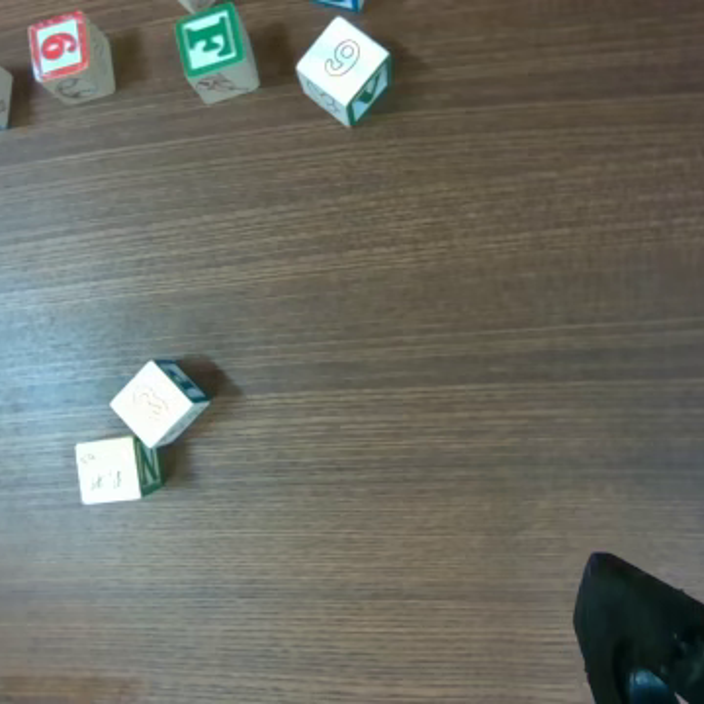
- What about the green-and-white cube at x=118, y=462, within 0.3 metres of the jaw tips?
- yes
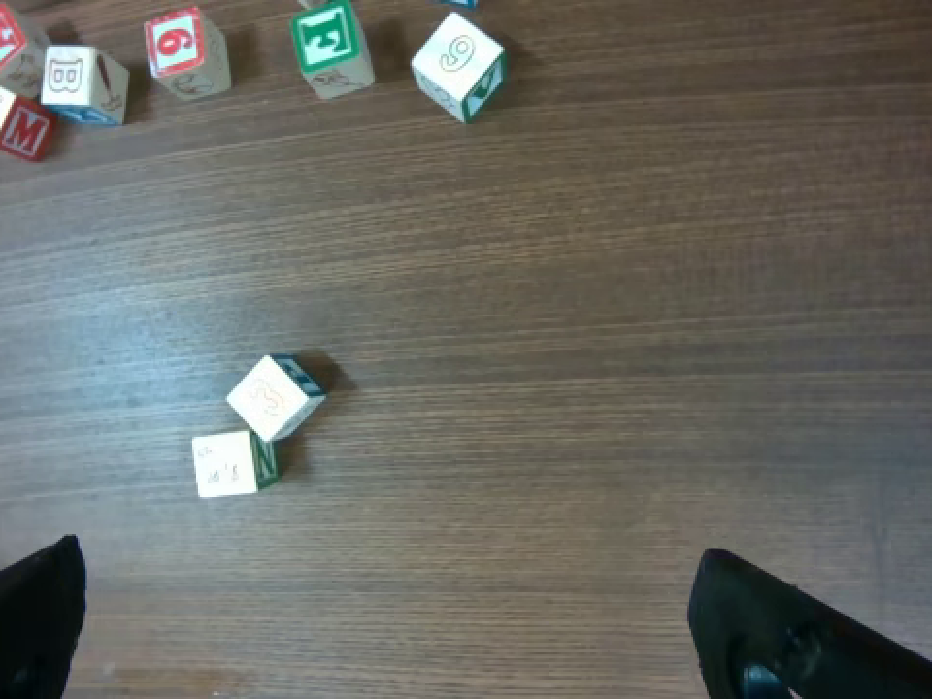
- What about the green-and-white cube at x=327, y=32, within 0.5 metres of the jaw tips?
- yes
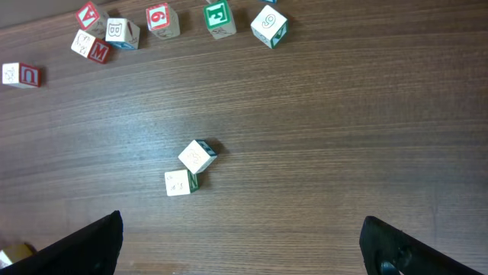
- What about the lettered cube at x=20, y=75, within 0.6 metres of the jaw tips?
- yes
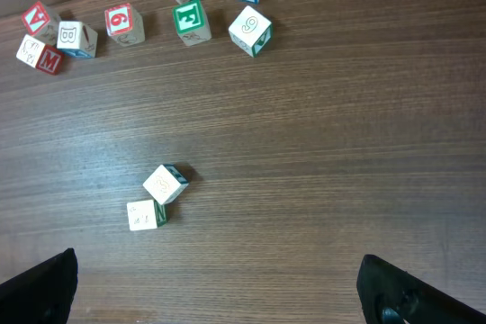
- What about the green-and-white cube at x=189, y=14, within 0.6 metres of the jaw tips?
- yes
